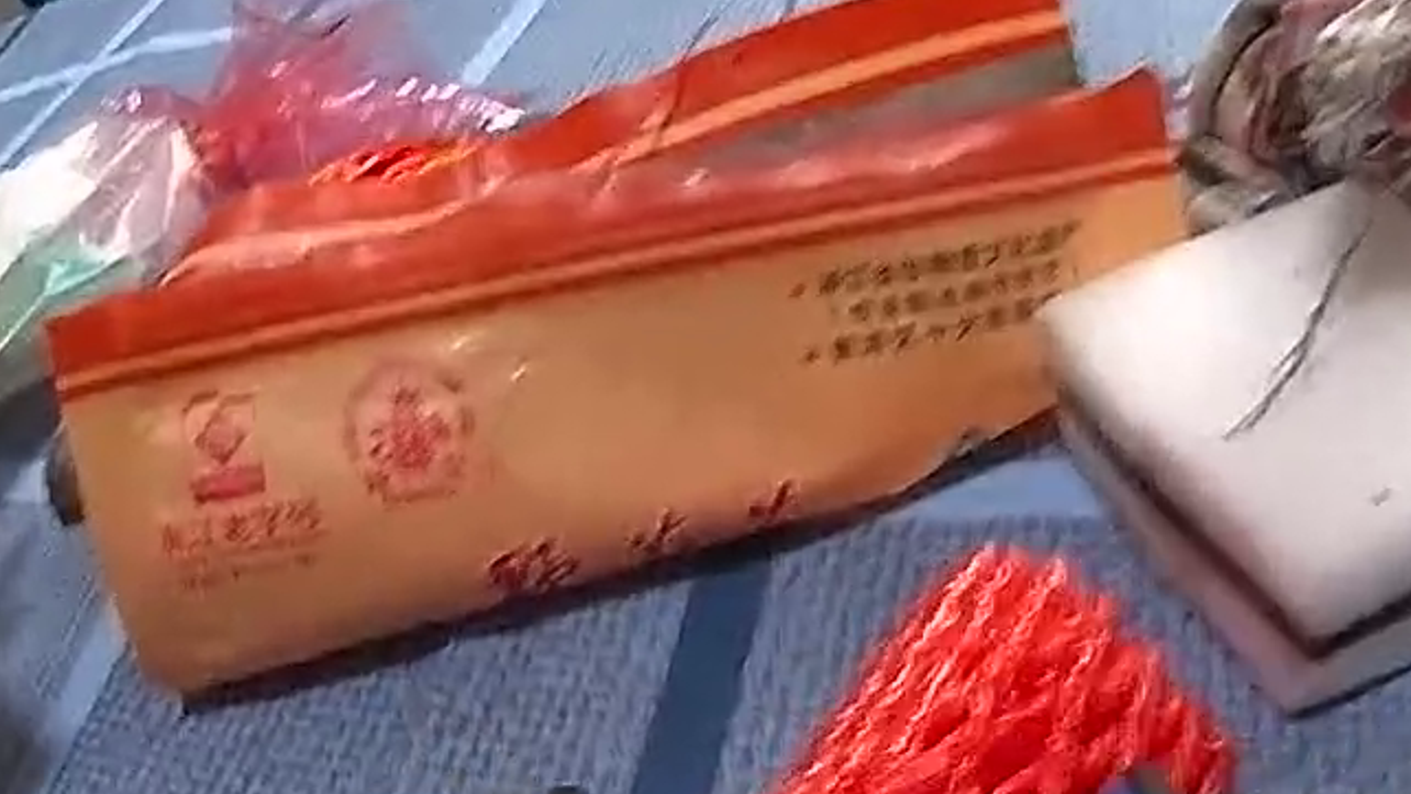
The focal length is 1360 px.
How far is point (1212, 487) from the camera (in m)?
0.145
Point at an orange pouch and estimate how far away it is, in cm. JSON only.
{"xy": [552, 383], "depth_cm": 17.3}
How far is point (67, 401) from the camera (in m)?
0.164
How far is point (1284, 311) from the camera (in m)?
0.159
